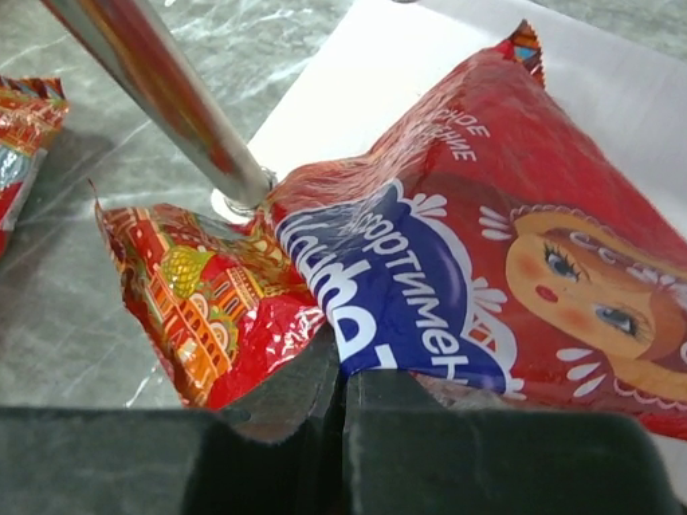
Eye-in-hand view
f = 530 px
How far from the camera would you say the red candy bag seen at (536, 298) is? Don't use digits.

five inches

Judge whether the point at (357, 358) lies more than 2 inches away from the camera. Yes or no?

yes

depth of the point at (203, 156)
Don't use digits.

nine inches

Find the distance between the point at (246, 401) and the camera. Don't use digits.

three inches

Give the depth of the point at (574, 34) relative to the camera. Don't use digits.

eleven inches

